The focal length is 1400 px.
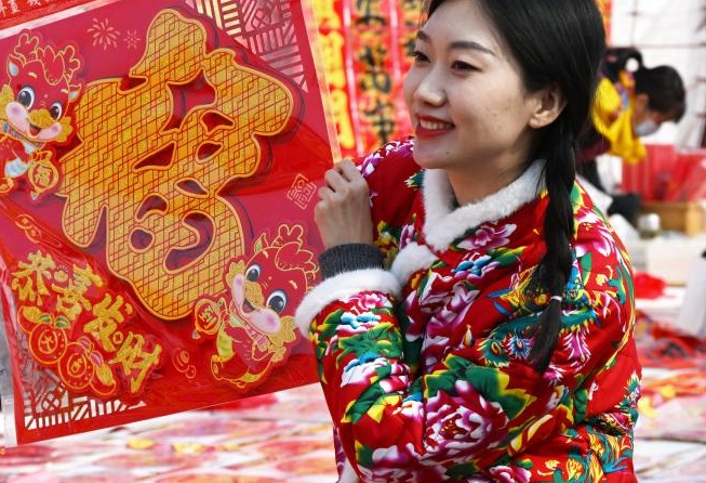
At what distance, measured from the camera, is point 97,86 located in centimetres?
196

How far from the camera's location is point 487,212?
1.58m

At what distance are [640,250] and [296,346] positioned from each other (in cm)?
600

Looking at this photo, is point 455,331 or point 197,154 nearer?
point 455,331

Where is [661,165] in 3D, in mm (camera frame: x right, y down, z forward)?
(2109, -524, 9709)

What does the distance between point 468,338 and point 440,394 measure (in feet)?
0.23

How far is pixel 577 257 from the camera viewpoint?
60.7 inches

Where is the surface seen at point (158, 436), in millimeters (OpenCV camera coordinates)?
(-521, 522, 3738)

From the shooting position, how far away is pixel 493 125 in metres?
1.55

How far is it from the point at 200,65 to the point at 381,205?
0.36 meters

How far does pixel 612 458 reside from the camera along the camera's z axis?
1.61 metres

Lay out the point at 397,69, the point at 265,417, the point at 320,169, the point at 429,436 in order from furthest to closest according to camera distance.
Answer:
the point at 397,69 > the point at 265,417 > the point at 320,169 > the point at 429,436

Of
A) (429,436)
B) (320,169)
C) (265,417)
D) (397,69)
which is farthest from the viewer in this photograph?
(397,69)

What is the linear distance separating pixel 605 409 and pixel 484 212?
0.86ft

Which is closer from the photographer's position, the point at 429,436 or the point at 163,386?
the point at 429,436

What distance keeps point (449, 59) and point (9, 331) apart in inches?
31.3

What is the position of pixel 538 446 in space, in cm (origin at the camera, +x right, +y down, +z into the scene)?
(20, 23, 156)

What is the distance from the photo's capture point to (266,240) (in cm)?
190

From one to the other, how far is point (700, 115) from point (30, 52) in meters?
8.58

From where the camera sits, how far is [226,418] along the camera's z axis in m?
4.02

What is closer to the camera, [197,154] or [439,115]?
[439,115]

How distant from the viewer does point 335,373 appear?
1.54 meters

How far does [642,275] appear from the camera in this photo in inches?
285
